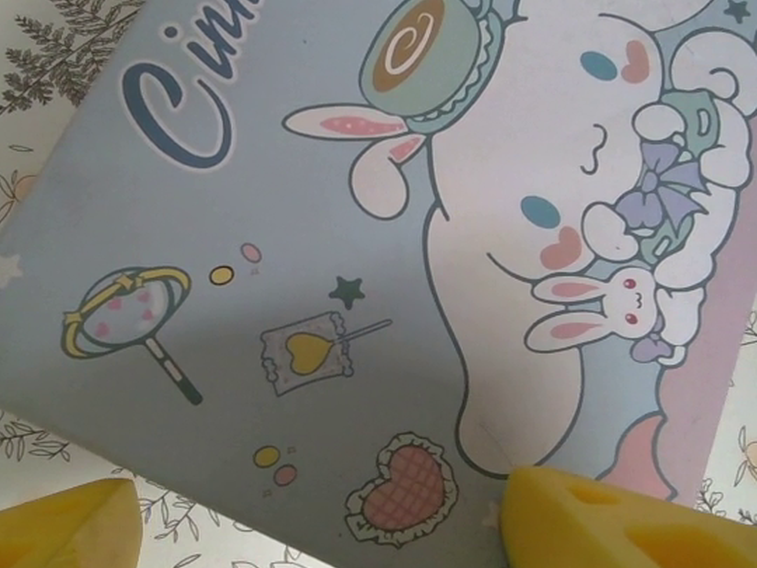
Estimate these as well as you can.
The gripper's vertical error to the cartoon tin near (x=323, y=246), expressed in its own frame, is 4cm up.
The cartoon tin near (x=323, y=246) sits 4cm from the gripper's fingertips.
